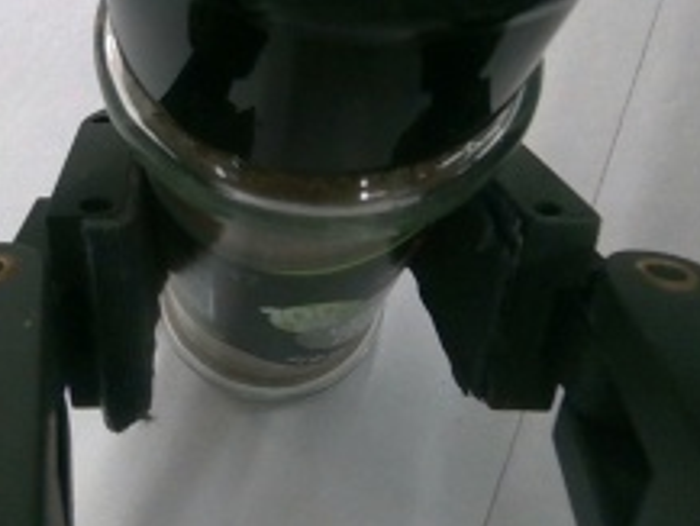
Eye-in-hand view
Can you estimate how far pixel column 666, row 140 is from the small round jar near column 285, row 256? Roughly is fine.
13 cm
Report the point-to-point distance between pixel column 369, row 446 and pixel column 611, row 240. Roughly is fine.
7 cm
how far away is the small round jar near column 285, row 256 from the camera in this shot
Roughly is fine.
7 cm
